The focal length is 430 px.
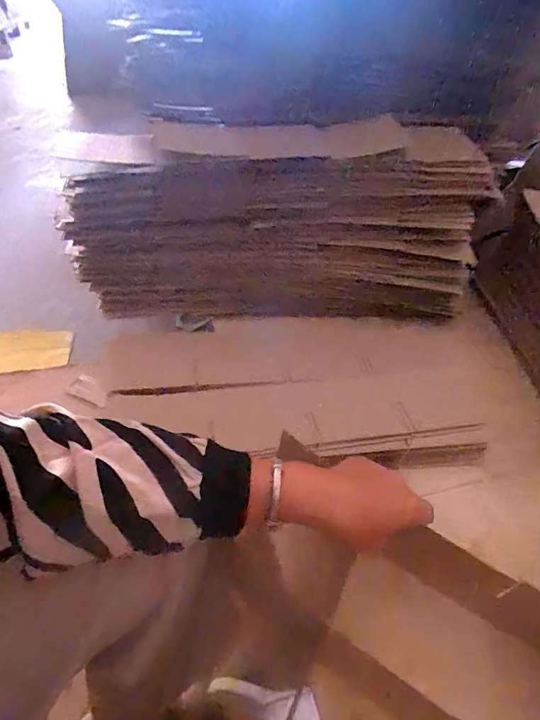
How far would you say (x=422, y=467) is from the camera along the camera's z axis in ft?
1.84

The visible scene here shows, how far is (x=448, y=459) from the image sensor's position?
0.56 m

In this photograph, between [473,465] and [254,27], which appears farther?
[473,465]

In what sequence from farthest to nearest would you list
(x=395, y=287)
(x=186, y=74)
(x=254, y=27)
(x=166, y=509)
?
(x=395, y=287) > (x=186, y=74) > (x=254, y=27) > (x=166, y=509)

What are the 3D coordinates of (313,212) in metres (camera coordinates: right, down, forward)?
(0.064, -0.216, 0.631)

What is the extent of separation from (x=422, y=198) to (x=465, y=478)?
17.20 inches

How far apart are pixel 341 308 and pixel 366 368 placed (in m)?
0.15

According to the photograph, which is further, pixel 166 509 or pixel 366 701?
pixel 366 701

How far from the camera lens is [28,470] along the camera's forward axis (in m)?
0.29

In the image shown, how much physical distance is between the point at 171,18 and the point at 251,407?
1.874 ft

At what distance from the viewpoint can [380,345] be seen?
0.73 metres

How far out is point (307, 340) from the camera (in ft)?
2.27

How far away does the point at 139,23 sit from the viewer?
67.9 cm

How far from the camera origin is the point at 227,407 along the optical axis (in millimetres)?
731

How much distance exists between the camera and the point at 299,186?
0.59m

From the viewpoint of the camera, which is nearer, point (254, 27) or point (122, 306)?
point (254, 27)

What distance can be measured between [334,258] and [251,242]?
139mm

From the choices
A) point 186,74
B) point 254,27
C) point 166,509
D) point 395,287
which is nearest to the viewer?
point 166,509

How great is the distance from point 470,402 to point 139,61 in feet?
2.57

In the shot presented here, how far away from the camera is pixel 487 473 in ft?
1.83

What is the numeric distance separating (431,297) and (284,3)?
0.54 metres

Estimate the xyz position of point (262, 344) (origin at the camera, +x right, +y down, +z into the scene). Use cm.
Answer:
(-1.2, -2.6, 70.8)

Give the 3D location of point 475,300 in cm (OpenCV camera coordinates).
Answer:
(34.6, -10.0, 72.4)
